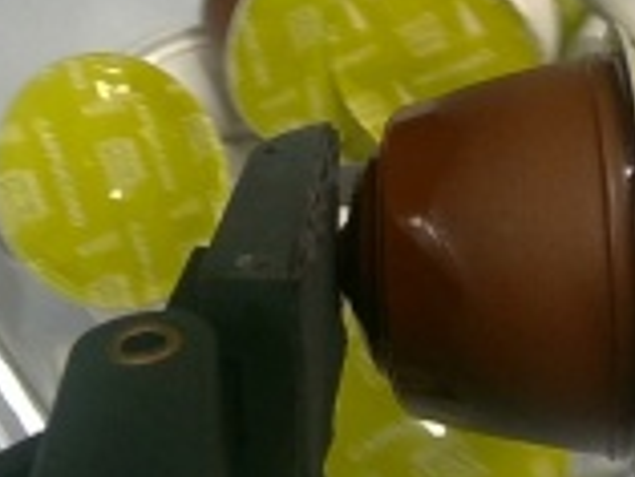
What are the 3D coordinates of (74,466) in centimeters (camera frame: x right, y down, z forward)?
(-1.6, 1.5, 6.1)

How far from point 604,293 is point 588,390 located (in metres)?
0.01

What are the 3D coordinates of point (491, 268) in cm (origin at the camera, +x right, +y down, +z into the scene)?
(1.7, 0.3, 8.4)

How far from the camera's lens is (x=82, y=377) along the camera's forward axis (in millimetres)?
70

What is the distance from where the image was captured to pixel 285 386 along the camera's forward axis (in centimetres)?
7.8

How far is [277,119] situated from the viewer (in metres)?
0.20

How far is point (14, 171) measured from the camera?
0.17m

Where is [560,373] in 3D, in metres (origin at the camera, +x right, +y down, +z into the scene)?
(0.024, 0.013, 0.085)

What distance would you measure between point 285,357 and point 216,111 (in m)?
0.14

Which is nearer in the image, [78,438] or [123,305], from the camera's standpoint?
[78,438]

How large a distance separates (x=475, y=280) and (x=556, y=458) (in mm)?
71

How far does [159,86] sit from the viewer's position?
0.19m

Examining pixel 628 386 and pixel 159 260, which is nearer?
pixel 628 386

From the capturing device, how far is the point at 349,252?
98 millimetres

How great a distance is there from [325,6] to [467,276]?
11.9 centimetres

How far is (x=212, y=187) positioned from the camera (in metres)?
0.19

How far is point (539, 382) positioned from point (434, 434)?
0.07 m

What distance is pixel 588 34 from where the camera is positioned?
0.585ft

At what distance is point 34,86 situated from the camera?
173 millimetres

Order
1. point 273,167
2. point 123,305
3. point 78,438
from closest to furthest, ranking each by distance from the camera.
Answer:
point 78,438 < point 273,167 < point 123,305

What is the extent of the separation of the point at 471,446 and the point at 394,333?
64 mm

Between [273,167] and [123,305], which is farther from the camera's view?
[123,305]

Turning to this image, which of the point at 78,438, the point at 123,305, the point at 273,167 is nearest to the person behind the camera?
the point at 78,438
